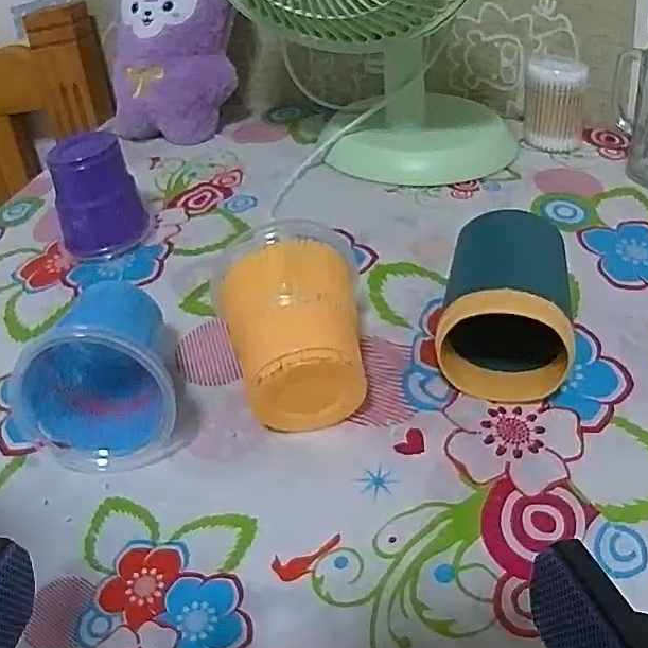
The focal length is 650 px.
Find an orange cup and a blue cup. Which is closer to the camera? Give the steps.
Orange cup: at (300, 335), depth ≈ 28.1 cm
Blue cup: at (101, 377), depth ≈ 34.2 cm
Depths: 28.1 < 34.2
Answer: orange cup
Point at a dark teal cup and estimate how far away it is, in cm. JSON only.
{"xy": [503, 301], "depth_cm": 27.7}
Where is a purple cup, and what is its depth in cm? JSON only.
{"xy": [93, 196], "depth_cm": 42.7}
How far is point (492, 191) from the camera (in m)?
0.468
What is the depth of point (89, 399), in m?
0.333
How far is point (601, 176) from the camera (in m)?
0.475
